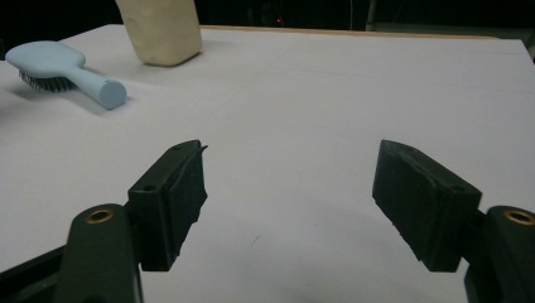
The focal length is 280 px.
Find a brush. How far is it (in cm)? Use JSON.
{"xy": [62, 70], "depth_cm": 32.6}
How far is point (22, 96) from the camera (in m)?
0.349
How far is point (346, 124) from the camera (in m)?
0.238
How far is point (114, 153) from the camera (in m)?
0.232
